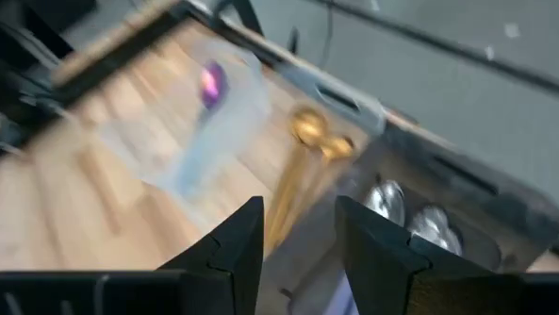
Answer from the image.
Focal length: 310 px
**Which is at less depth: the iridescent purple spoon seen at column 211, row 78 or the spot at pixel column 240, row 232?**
spot at pixel column 240, row 232

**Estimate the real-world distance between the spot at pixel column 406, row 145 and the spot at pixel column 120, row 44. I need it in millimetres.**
606

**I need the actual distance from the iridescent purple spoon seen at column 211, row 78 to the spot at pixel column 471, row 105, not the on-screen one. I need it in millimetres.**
1253

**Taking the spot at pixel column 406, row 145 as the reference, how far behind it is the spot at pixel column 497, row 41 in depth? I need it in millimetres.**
1156

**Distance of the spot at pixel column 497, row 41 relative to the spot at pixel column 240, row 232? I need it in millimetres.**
1775

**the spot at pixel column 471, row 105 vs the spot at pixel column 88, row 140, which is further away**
spot at pixel column 471, row 105

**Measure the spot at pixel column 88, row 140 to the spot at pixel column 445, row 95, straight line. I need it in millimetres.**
1367

